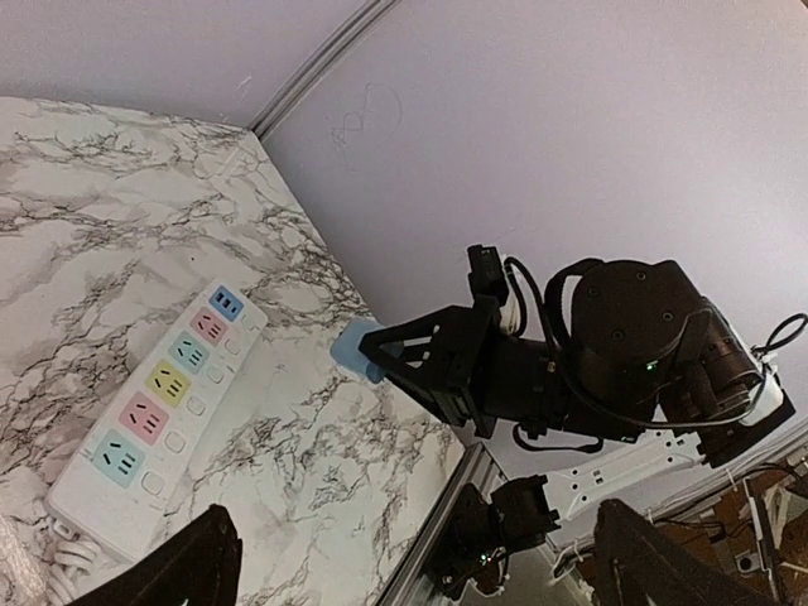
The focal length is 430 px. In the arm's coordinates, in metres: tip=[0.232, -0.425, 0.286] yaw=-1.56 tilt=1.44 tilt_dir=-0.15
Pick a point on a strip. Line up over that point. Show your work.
Strip: pixel (164, 394)
Going straight down, the gripper lands at: (123, 603)
Gap right in the image ≈ -0.036 m, ignoring height (the point only appears right of the landing spot because of the viewpoint)
Gap up in the image ≈ 0.163 m
Image right, in the arm's axes = (cos(yaw), sin(yaw)) = (cos(-1.56), sin(-1.56)) = (0.011, -1.000)
Image up, in the arm's axes = (-sin(yaw), cos(yaw)) = (1.000, 0.011)
Move = gap right × image right + gap up × image up = -0.036 × (0.011, -1.000) + 0.163 × (1.000, 0.011) = (0.163, 0.038) m
Goal = tip + move = (0.232, -0.425) + (0.163, 0.038) = (0.395, -0.387) m
Distance to move = √(0.163² + 0.038²) = 0.167 m
Lined up already (within 0.02 m)? 0.167 ≥ 0.02, so no
